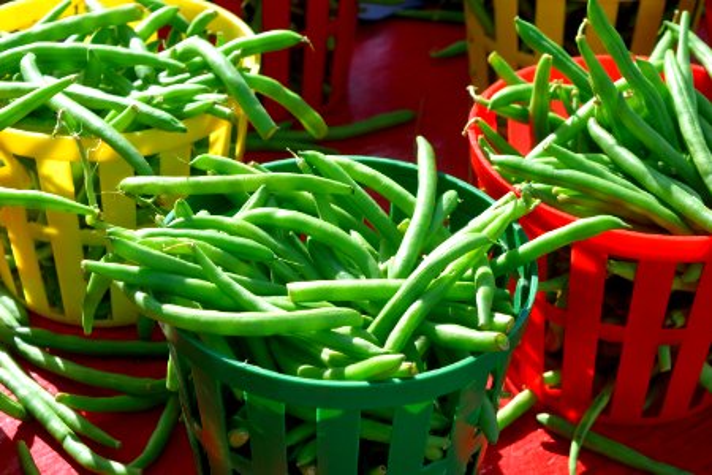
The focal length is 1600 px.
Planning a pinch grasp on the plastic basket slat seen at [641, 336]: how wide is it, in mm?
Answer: 18
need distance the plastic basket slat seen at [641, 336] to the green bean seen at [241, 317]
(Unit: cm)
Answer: 25.9
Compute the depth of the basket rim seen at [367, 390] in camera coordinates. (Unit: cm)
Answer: 72.4
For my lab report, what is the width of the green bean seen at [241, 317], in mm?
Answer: 9
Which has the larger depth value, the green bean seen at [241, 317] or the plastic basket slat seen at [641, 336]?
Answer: plastic basket slat
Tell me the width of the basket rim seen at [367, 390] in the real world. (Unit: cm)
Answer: 16.2
